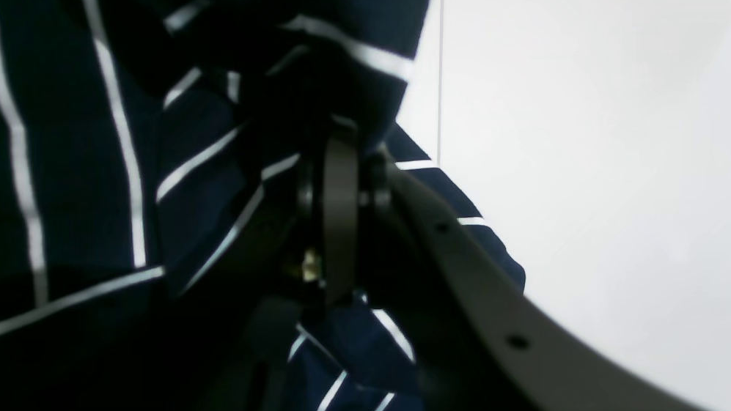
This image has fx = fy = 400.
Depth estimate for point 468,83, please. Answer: 7.8 inches
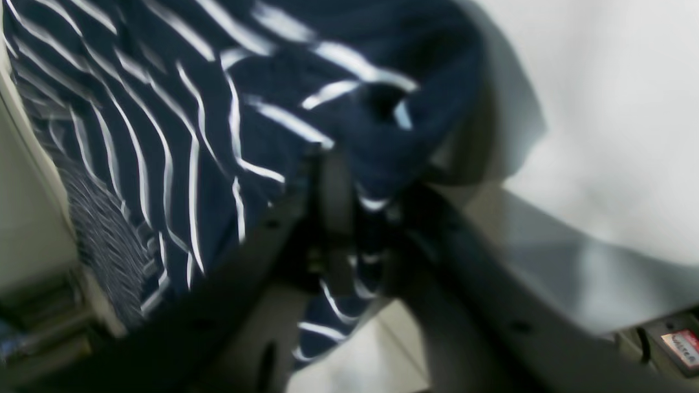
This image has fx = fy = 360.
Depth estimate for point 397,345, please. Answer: 5.6 inches
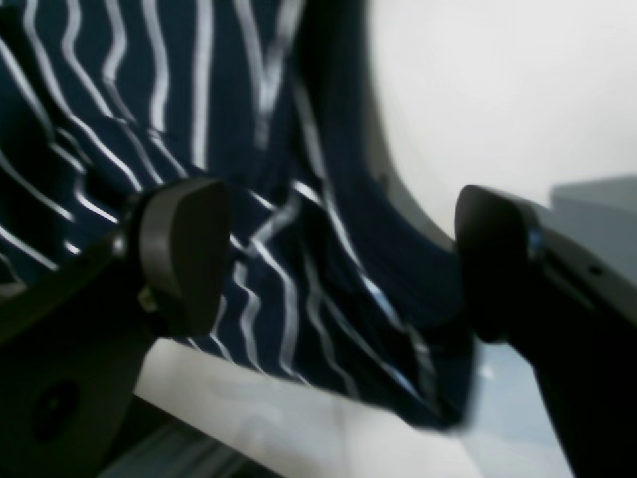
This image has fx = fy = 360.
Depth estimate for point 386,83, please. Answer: 4.5 inches
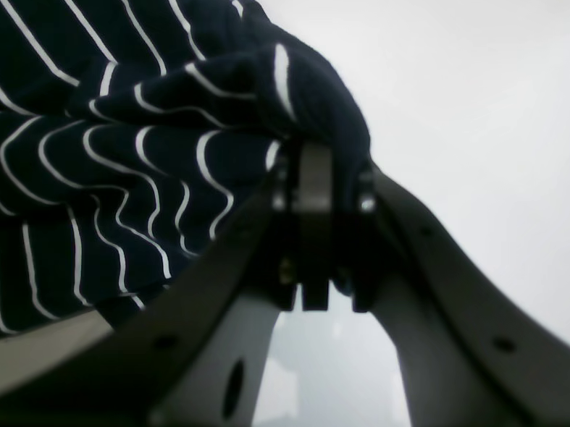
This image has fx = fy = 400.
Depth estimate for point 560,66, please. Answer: 9.8 inches
